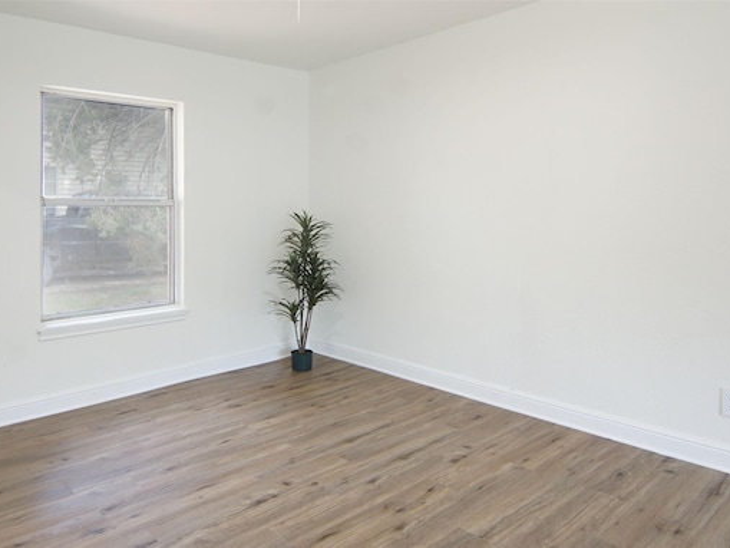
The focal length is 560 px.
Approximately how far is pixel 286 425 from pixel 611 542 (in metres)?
1.82

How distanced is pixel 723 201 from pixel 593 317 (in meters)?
0.87

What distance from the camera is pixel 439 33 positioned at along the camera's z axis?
3.85 m

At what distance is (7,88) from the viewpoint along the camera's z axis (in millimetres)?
3199

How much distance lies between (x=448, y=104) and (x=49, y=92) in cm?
258

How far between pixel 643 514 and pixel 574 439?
766 millimetres

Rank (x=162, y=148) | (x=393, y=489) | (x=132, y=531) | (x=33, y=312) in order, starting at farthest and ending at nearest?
(x=162, y=148) → (x=33, y=312) → (x=393, y=489) → (x=132, y=531)

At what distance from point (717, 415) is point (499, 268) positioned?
4.52ft

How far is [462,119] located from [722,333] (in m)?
1.95

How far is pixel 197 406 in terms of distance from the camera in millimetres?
3626

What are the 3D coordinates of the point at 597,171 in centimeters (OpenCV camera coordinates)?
(127, -56, 316)

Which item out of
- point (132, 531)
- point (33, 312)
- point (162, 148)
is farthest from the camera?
point (162, 148)

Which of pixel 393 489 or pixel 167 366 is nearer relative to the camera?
pixel 393 489

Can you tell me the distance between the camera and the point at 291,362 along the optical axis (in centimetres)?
455

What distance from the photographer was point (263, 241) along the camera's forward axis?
4.62 m

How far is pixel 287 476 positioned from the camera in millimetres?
2704

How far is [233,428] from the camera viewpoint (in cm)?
329

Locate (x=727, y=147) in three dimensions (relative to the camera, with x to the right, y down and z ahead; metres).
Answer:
(1.70, -0.59, 2.74)

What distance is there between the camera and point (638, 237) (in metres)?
3.04

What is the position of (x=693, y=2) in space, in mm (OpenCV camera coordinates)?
(1569, -1302, 2787)

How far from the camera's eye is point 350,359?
4688 mm

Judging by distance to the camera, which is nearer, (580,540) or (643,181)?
(580,540)

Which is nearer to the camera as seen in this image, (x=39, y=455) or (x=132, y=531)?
(x=132, y=531)
